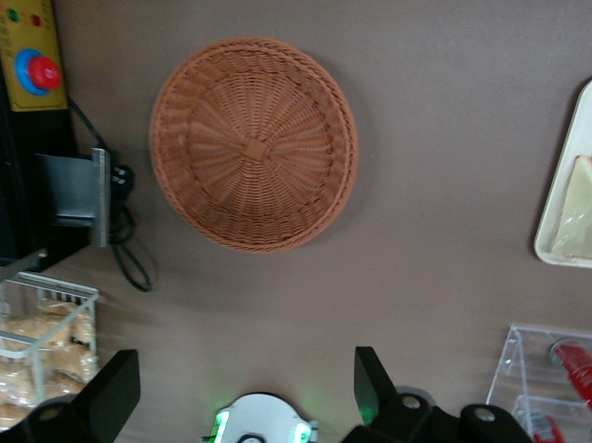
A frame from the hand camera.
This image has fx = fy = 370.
From where this photo was taken, how far away is the point at (169, 193), in cm? Answer in a sentence.
Answer: From the lens, the point at (169, 193) is about 54.7cm away.
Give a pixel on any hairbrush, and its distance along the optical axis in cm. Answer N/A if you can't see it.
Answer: N/A
